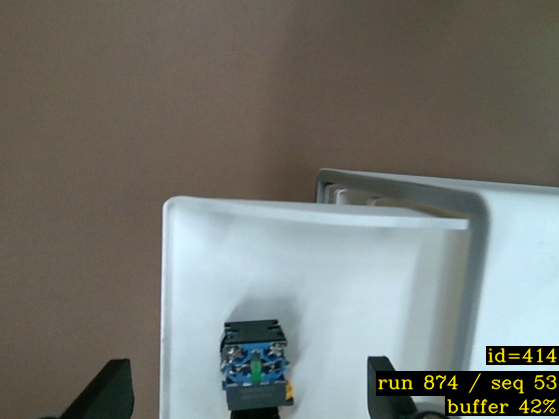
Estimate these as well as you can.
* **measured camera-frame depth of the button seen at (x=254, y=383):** 21.0 cm.
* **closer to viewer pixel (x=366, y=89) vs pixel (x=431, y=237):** Pixel (x=431, y=237).
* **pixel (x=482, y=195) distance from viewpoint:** 17.4 cm.
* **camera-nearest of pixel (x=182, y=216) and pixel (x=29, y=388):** Pixel (x=182, y=216).
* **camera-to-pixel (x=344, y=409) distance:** 25.1 cm.
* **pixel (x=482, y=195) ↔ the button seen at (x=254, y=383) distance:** 14.6 cm.
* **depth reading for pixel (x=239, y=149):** 42.6 cm.
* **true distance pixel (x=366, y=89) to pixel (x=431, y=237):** 24.8 cm.
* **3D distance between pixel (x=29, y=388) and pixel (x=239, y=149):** 34.4 cm.
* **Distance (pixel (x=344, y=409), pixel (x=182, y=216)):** 15.8 cm.
